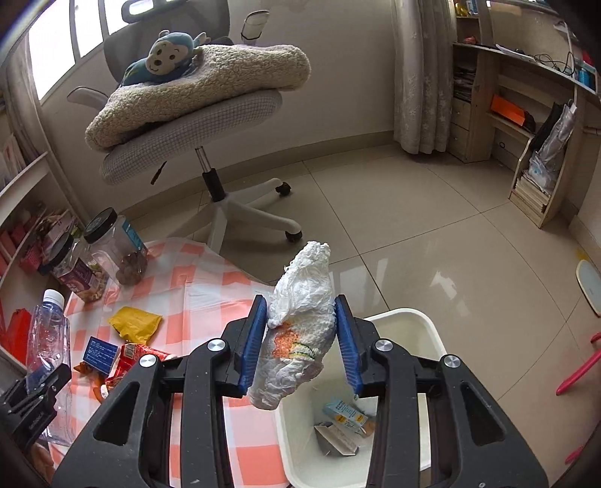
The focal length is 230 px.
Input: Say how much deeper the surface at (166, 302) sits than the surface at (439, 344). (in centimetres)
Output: 12.6 cm
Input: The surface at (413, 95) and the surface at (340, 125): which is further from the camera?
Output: the surface at (340, 125)
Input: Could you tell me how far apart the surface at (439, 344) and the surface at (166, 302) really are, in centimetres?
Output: 44.6 cm
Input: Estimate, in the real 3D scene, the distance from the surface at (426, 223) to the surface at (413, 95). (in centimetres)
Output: 65.2 cm
